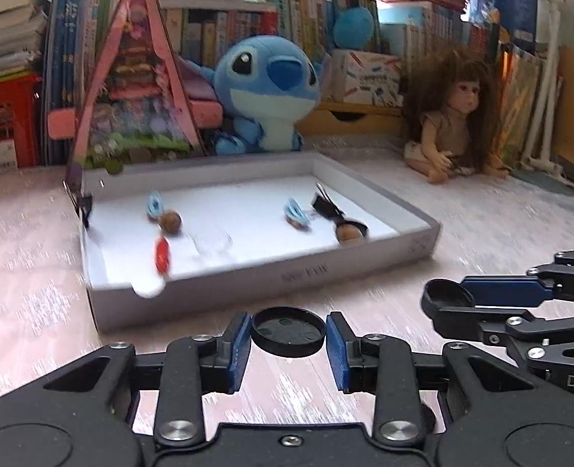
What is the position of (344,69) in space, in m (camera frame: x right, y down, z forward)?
(0.098, -0.283, 0.604)

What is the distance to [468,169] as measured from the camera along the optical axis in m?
0.62

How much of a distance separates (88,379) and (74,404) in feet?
0.06

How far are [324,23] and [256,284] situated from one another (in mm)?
549

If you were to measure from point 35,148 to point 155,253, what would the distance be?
32.2cm

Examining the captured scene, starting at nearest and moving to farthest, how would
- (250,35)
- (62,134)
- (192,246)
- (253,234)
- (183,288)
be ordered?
1. (183,288)
2. (192,246)
3. (253,234)
4. (62,134)
5. (250,35)

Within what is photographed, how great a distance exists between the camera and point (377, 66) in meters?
0.62

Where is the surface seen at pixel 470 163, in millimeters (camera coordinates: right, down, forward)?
(338, -128, 630)

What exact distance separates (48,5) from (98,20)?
8.5 centimetres

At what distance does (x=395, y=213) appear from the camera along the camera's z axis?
389 millimetres

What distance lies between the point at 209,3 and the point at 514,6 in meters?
0.69

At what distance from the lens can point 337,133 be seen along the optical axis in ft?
2.07

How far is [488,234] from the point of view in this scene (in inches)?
16.22

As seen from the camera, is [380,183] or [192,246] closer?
[192,246]

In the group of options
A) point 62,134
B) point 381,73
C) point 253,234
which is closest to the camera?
point 253,234

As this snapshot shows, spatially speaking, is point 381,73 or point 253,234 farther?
point 381,73

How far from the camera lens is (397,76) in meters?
0.64

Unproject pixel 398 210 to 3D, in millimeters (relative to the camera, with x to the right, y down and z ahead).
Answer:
(118, -24, 386)

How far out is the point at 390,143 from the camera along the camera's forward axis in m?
0.67

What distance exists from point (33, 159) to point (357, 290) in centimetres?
46.4

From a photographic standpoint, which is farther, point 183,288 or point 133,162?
point 133,162

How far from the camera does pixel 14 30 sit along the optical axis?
344mm

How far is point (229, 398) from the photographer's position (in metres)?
0.19
